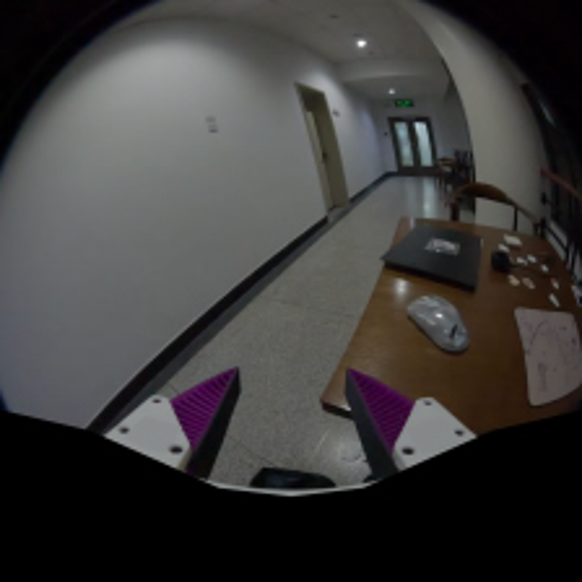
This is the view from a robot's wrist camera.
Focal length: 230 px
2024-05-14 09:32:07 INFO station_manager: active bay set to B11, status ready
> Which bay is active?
The active bay is B11.
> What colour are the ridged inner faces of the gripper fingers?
Purple
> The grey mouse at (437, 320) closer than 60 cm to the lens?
Yep.
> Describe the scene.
A gripper with two fingers is in a corridor with pale walls and a speckled grey floor. To the right is a wooden table holding a closed laptop, a mouse and some small scattered items. A doorway opens off the left wall, and there are double doors at the far end.
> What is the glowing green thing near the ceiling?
An exit sign
